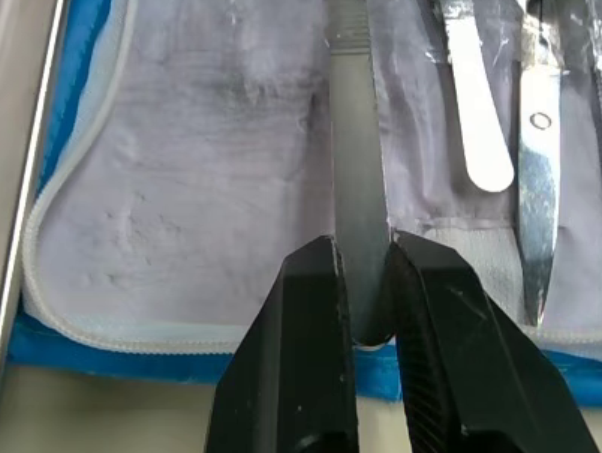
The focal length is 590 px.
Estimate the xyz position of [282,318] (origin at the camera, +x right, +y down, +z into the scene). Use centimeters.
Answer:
(-0.2, 1.1, 7.5)

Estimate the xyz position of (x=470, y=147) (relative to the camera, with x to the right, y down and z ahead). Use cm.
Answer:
(3.5, -1.6, 12.0)

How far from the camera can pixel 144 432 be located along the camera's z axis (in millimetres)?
111

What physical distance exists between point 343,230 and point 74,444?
64mm

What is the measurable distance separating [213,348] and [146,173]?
0.042 metres

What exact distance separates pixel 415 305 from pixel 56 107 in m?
0.100

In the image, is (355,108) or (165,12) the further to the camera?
(165,12)

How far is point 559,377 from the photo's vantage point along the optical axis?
0.065 m

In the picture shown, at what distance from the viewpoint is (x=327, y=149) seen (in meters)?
0.124

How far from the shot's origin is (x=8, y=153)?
0.138 meters

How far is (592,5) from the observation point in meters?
0.131

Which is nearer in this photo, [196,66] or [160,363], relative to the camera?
[160,363]

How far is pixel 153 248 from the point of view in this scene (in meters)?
0.121

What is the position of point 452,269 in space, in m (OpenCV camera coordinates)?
(0.021, 0.006, 0.081)

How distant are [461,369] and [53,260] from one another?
0.294 feet

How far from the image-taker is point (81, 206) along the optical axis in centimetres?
12.6

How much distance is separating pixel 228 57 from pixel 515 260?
78 millimetres

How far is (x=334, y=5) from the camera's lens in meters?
0.132

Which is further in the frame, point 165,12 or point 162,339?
point 165,12

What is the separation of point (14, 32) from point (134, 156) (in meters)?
0.057

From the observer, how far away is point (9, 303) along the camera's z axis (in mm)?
121
